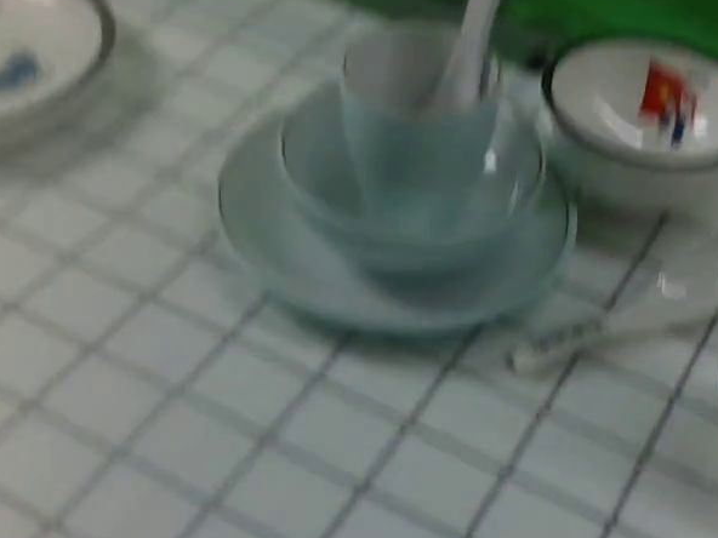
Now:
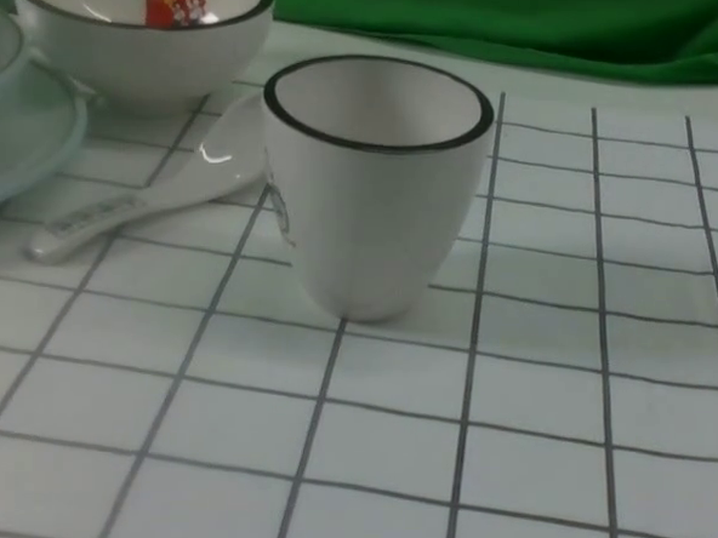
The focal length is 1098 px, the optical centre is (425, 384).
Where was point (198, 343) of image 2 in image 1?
[629, 493]
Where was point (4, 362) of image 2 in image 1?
[478, 479]
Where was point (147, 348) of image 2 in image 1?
[588, 488]
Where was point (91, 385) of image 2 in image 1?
[544, 517]
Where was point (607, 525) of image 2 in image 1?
out of view
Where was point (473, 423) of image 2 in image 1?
out of view
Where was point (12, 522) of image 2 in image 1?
out of view
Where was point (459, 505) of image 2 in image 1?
out of view
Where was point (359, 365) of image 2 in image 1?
out of view
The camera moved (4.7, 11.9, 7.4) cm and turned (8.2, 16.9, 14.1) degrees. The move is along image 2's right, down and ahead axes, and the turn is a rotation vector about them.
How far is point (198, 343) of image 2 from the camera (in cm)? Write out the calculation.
In image 1: (629, 493)
Lens distortion: small
Corrected for the turn = (629, 493) rotated by (-8.2, -16.9, -14.1) degrees = (346, 638)
Parallax in y = 638 - 343 = 295 px
Pixels from centre = 638 - 384 = 254 px
Depth = (focal length × move down - pixels from centre × move ahead) / parallax = (1098 × 11.9 - 254 × 7.4) / 295 = (13066.2 - 1879.6) / 295 = 11186.6 / 295 = 37.9 cm
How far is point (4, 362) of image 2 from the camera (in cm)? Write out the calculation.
In image 1: (478, 479)
Lens distortion: small
Corrected for the turn = (478, 479) rotated by (-8.2, -16.9, -14.1) degrees = (192, 669)
Parallax in y = 669 - 362 = 307 px
Pixels from centre = 669 - 384 = 285 px
Depth = (focal length × move down - pixels from centre × move ahead) / parallax = (1098 × 11.9 - 285 × 7.4) / 307 = (13066.2 - 2109) / 307 = 10957.2 / 307 = 35.7 cm
